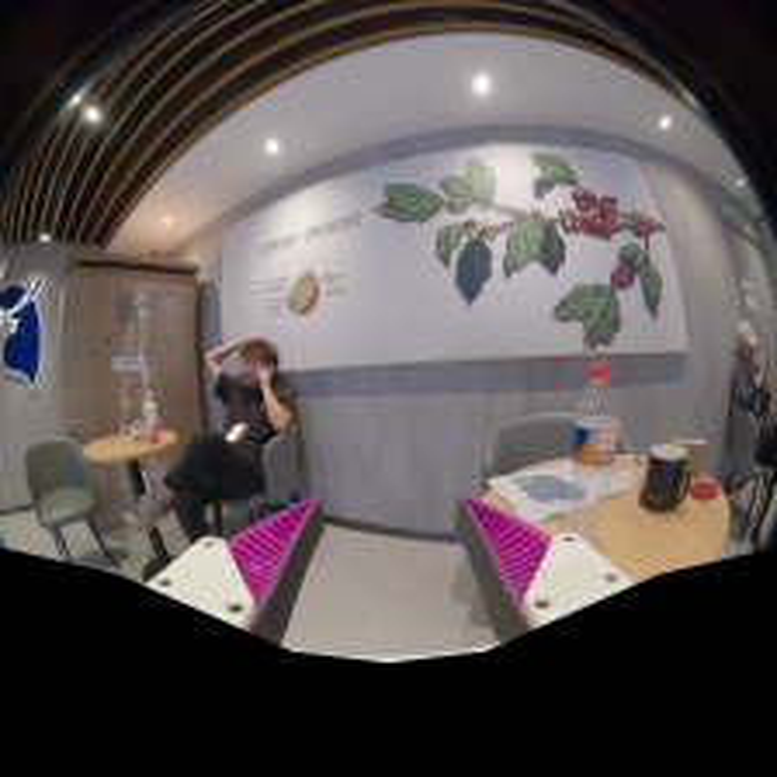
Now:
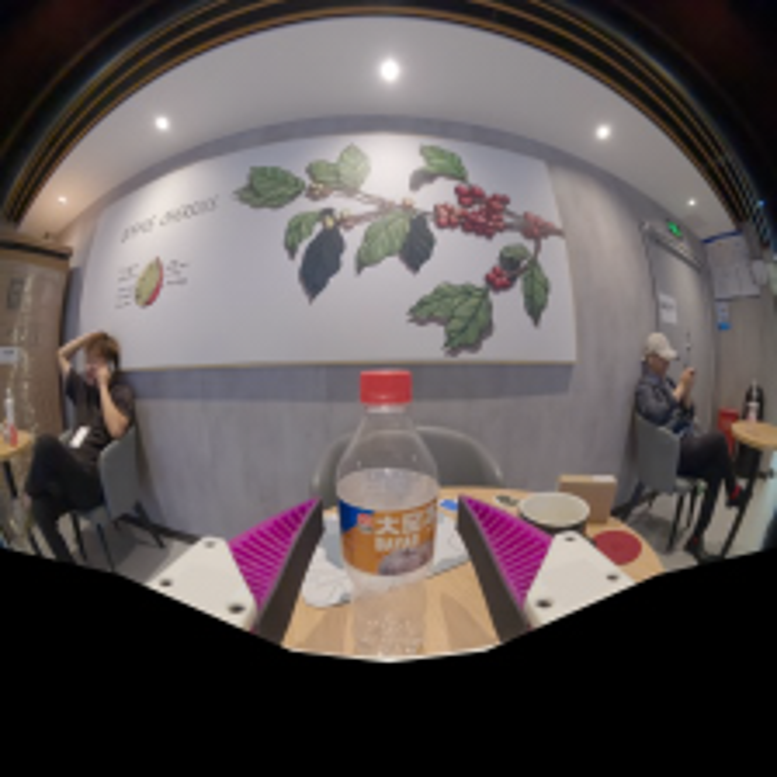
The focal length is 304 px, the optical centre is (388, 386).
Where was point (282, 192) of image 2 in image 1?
[424, 207]
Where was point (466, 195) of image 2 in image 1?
[582, 200]
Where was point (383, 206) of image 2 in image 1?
[516, 216]
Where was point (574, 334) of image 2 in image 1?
[684, 325]
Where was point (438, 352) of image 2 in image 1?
[579, 346]
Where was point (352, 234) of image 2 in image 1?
[495, 243]
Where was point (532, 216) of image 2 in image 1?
[638, 215]
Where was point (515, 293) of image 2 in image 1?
[635, 289]
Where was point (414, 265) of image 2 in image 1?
[552, 268]
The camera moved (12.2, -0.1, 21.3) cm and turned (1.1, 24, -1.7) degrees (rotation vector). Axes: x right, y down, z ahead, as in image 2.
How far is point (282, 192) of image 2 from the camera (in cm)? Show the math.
Match in image 1: (424, 207)
Lens distortion: too large to triangulate
Depth ≈ 114.6 cm
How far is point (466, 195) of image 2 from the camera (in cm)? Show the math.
Match in image 1: (582, 200)
Lens distortion: too large to triangulate
Depth ≈ 121.6 cm
